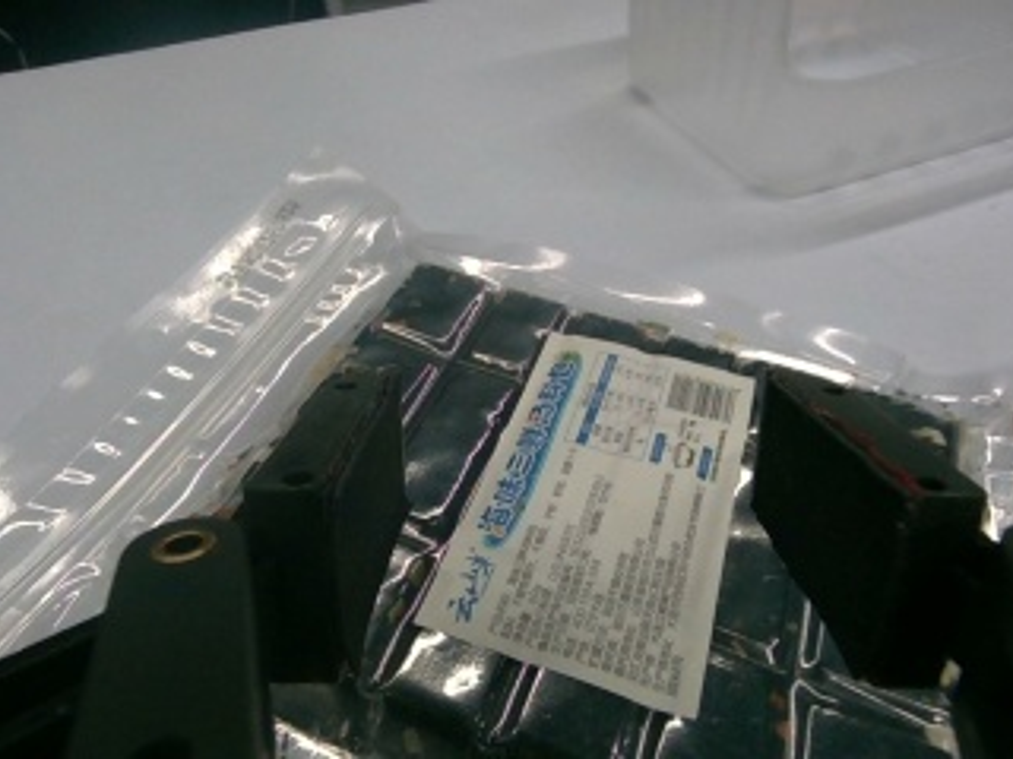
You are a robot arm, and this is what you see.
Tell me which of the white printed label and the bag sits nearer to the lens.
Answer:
the white printed label
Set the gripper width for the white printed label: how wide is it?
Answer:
61 millimeters
